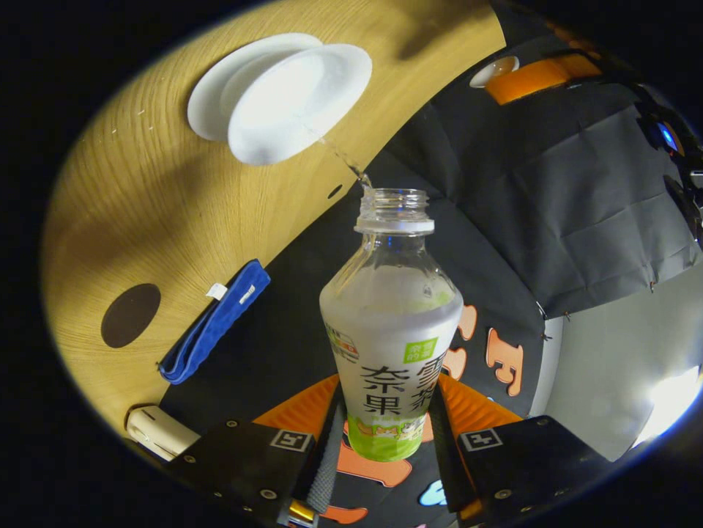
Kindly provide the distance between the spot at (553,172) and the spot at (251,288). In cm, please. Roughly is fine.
113 cm
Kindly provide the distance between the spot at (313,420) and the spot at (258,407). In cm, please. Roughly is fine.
46 cm
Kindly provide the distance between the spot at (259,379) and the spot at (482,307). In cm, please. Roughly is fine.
75 cm
